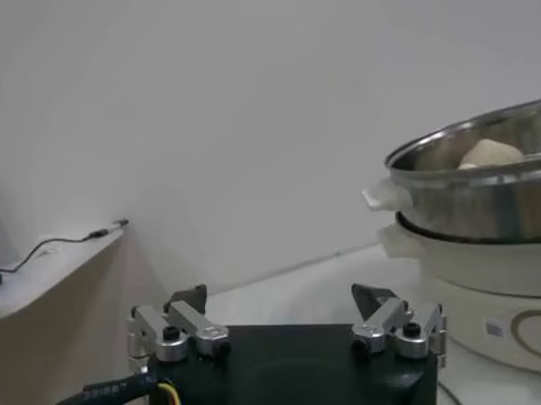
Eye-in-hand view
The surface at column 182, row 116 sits 732 mm from the camera.
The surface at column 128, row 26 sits 692 mm from the camera.
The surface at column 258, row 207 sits 777 mm from the camera.
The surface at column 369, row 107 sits 734 mm from the camera.
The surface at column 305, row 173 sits 763 mm from the camera.
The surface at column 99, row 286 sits 807 mm from the camera.
